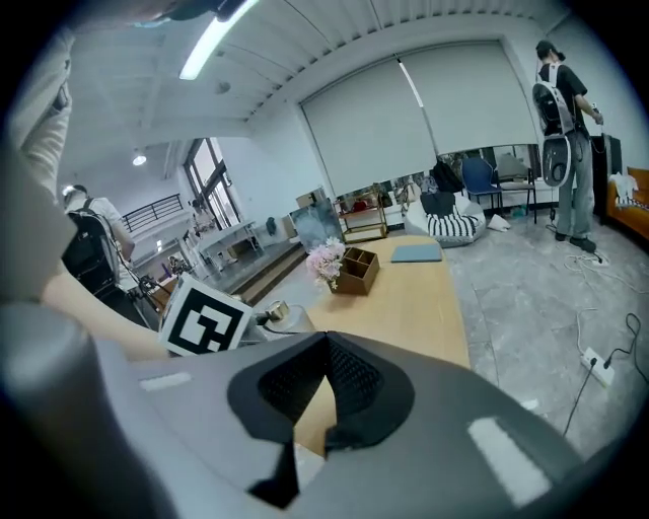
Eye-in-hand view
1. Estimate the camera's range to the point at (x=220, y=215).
~461.3 centimetres
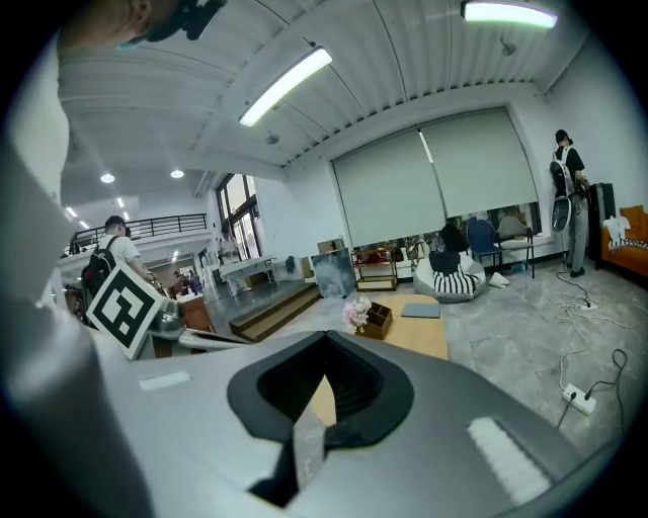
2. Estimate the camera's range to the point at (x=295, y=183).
~306.2 centimetres
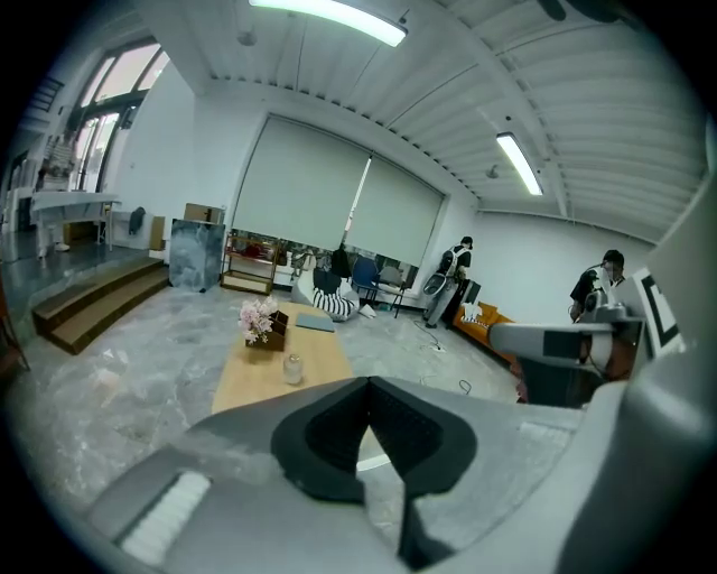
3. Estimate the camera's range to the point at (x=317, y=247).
~249.2 centimetres
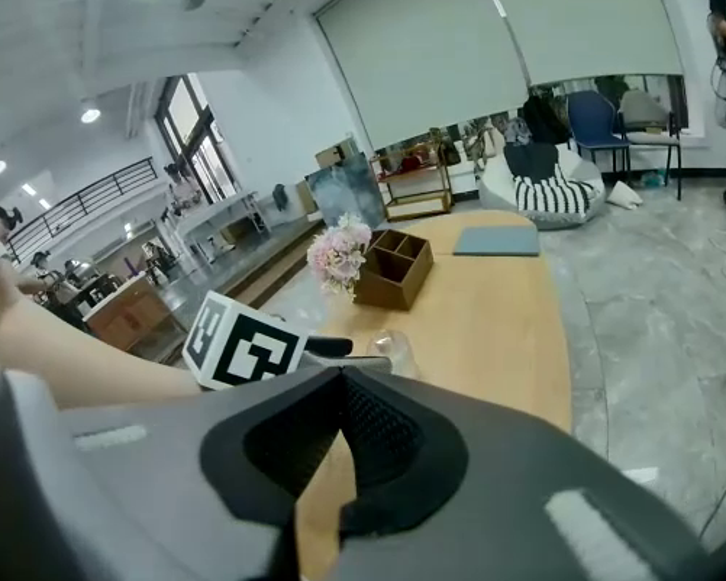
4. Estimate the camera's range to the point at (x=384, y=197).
~224.5 centimetres
